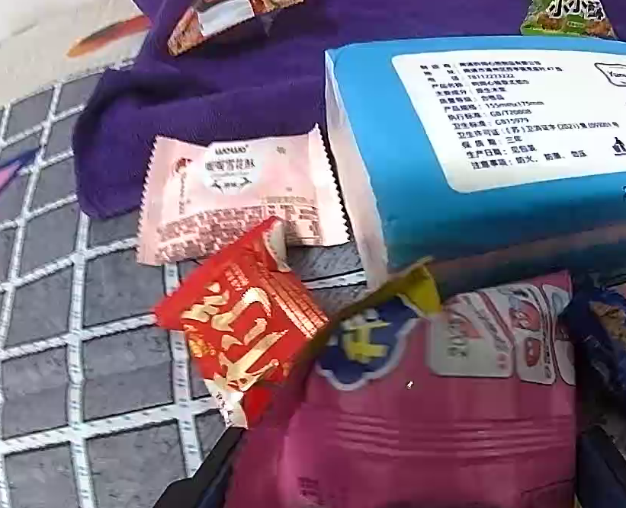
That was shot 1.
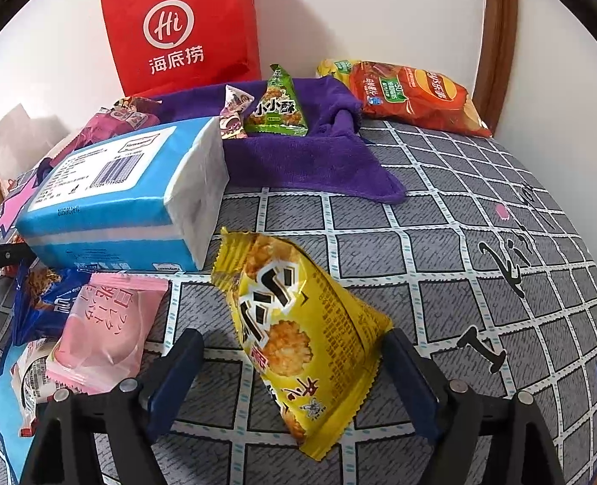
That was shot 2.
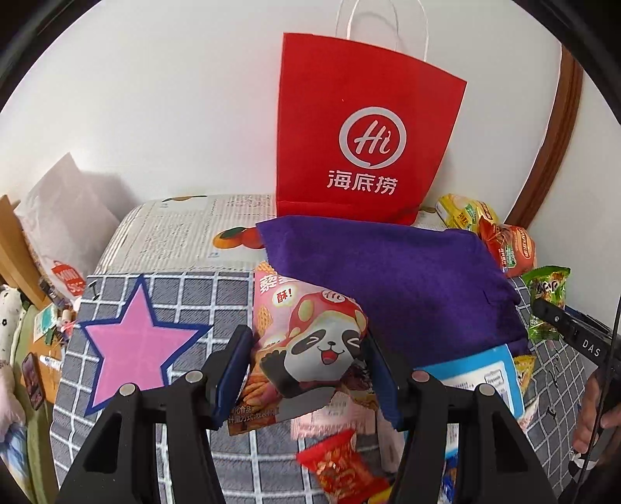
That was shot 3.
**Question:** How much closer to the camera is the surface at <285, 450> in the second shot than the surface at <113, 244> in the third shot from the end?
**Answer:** 4.5 inches.

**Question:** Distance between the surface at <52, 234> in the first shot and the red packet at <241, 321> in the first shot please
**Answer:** 4.9 inches.

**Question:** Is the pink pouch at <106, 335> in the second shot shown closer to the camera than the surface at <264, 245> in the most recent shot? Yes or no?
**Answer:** Yes.

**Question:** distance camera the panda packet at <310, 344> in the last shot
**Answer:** 3.6 inches.

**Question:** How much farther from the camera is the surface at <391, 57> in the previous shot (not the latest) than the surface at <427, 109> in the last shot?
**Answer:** 7.1 inches.

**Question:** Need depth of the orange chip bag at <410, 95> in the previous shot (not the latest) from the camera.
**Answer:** 10.4 inches.

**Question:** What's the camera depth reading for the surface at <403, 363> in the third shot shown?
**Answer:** 3.2 inches.

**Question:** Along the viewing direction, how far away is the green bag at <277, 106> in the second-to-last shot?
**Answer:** 9.4 inches.

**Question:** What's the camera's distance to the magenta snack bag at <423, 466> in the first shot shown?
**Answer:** 3.2 inches.

